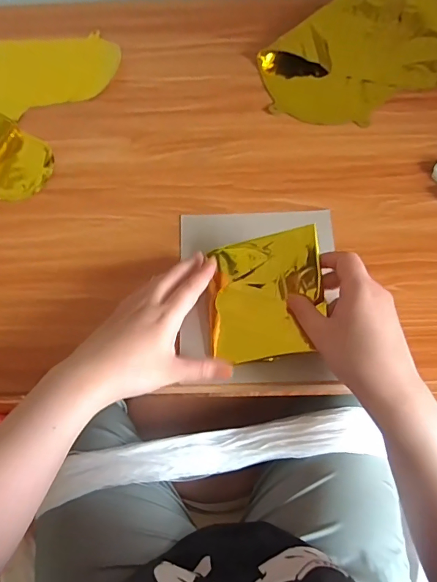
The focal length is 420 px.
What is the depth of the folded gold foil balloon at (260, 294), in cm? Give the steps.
Opposite edges: (266, 236), (266, 360)
Actual size ≈ 12.1 cm
Size in pixels = 360 − 236 = 124 px
Distance from the camera = focal length × actual size ÷ size in pixels = 420 × 12.1 ÷ 124 = 41.0 cm
